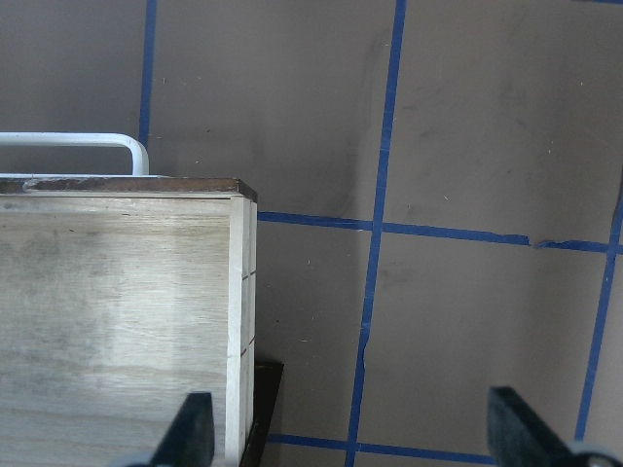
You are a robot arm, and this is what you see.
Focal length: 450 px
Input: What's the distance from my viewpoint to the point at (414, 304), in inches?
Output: roughly 18.3 inches
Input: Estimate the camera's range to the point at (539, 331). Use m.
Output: roughly 0.464 meters
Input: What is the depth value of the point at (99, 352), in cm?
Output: roughly 35.3 centimeters
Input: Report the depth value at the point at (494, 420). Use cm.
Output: roughly 14.0 centimeters
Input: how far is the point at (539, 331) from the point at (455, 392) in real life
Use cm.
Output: roughly 10.8 centimeters
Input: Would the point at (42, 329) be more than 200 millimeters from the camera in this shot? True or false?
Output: true
